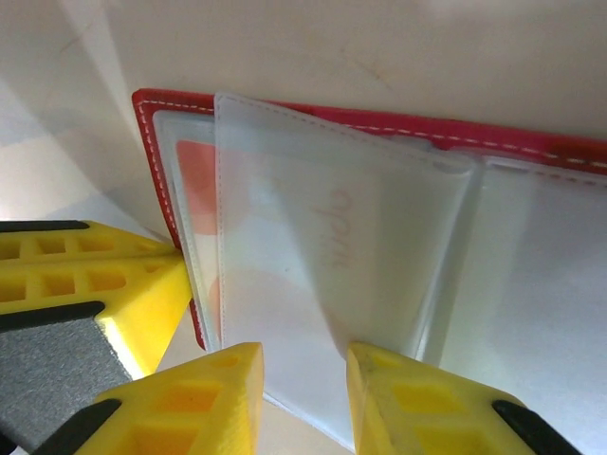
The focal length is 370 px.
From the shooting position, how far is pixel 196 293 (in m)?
0.125

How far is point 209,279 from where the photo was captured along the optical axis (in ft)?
0.381

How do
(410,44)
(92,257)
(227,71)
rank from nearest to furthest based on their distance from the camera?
(410,44)
(227,71)
(92,257)

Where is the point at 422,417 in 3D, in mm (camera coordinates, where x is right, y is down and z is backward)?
(19, 30, -59)

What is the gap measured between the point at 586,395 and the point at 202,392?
0.232 ft

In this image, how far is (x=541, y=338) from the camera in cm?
6.8

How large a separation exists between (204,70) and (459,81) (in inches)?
2.39

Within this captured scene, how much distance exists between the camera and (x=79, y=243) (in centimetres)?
12.4

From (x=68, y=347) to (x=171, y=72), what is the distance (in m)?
0.077

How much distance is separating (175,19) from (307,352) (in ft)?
0.304

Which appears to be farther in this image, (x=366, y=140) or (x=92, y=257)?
(x=92, y=257)

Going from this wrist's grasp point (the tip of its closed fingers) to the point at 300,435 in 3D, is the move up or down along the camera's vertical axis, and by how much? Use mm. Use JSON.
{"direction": "down", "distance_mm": 50}

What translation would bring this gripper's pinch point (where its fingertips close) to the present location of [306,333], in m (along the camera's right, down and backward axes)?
(0.000, -0.005, -0.007)

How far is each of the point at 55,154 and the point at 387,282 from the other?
0.511ft

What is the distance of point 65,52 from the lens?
0.402 ft

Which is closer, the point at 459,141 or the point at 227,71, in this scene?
the point at 459,141

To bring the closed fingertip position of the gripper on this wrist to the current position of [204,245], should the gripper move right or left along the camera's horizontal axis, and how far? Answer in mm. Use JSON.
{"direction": "left", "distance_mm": 30}

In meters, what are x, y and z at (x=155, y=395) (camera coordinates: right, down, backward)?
(-0.026, 0.030, -0.065)

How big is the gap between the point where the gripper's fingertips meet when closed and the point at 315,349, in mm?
8

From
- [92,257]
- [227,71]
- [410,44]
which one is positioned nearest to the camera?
[410,44]

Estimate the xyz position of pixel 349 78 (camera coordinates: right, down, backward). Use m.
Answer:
(0.009, -0.029, -0.072)

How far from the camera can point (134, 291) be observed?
0.357ft

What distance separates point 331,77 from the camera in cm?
7.4

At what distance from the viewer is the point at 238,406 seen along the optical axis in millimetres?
64

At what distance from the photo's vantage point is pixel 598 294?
60mm
